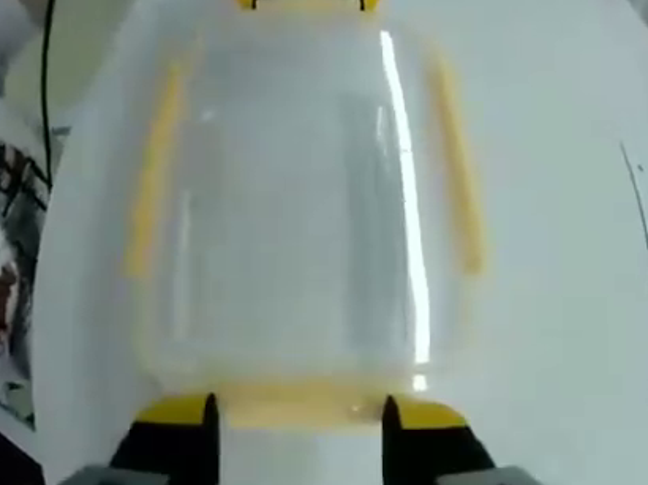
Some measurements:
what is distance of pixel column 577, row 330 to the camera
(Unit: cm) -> 19.5 centimeters
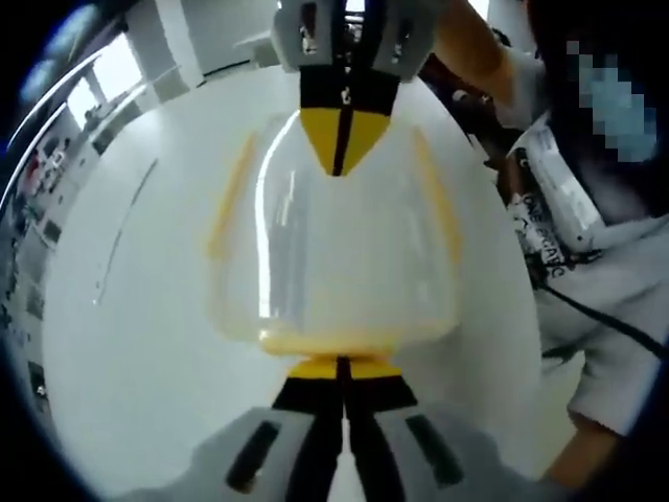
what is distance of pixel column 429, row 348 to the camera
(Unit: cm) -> 15.7 centimeters
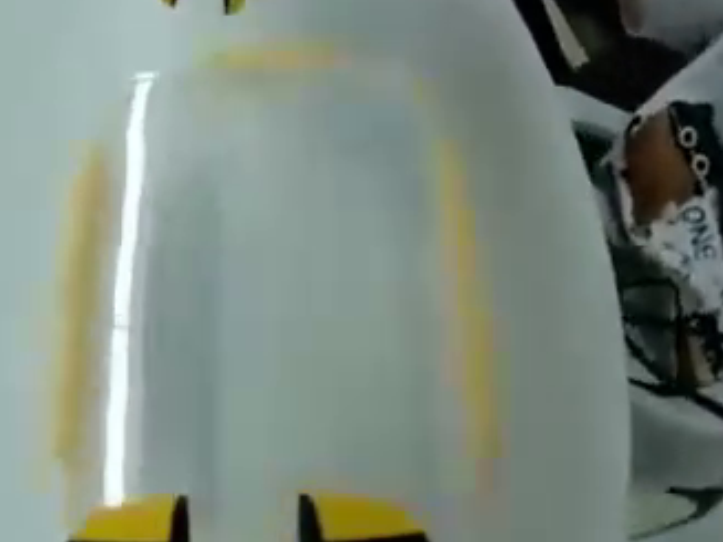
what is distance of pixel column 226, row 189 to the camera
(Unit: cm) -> 24.0 centimeters
